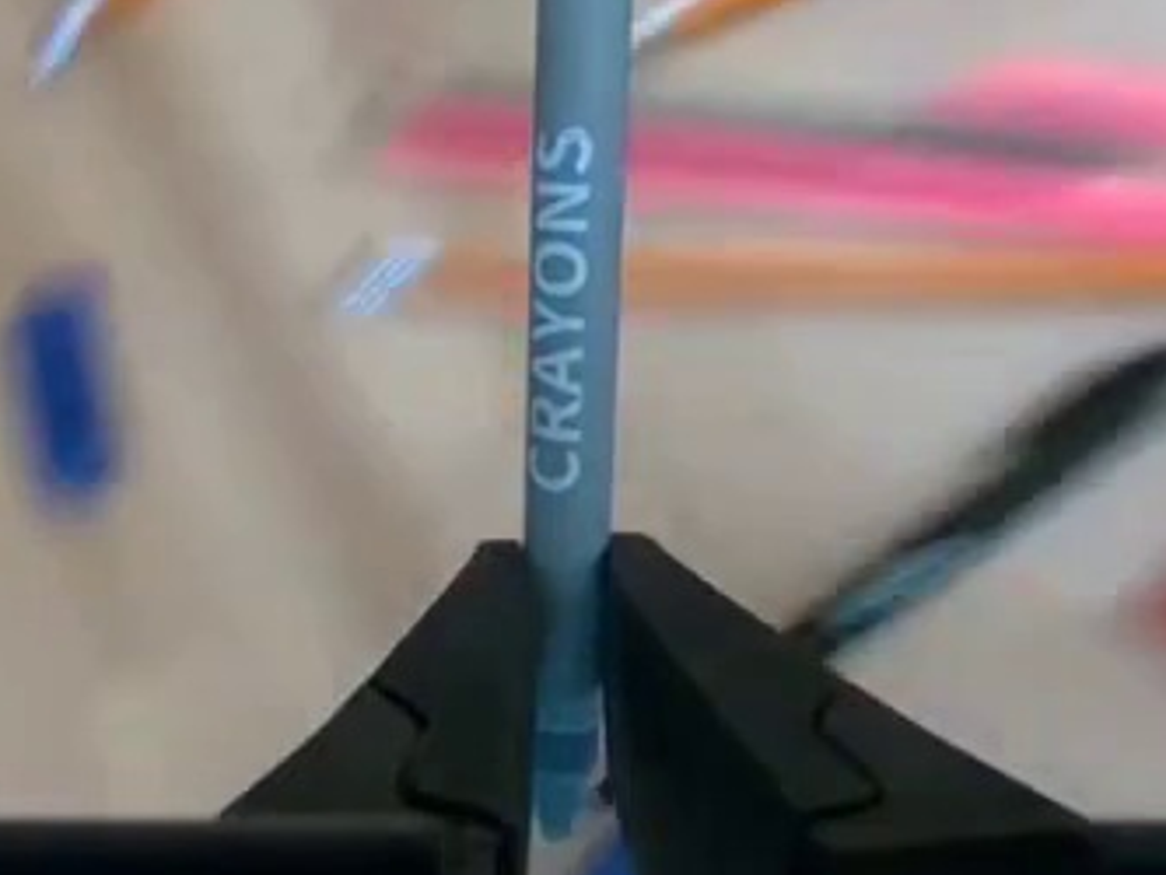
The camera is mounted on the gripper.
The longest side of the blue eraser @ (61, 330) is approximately 5.4 cm.
